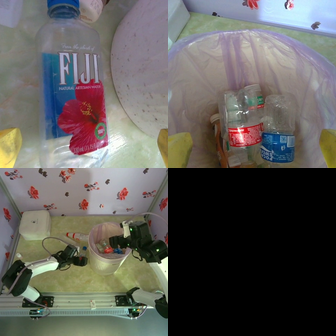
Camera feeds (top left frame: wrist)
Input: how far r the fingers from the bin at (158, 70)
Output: 2.5 in
